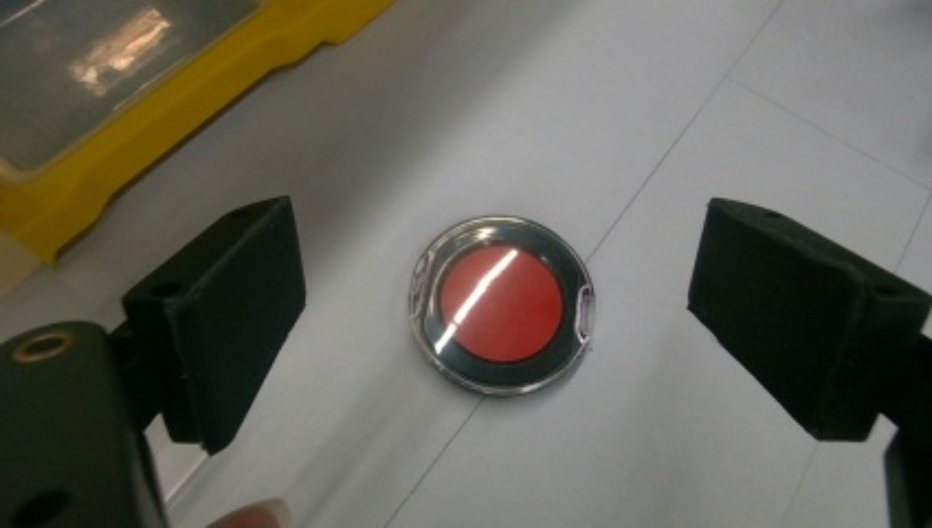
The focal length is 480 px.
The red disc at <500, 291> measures 4 cm across.
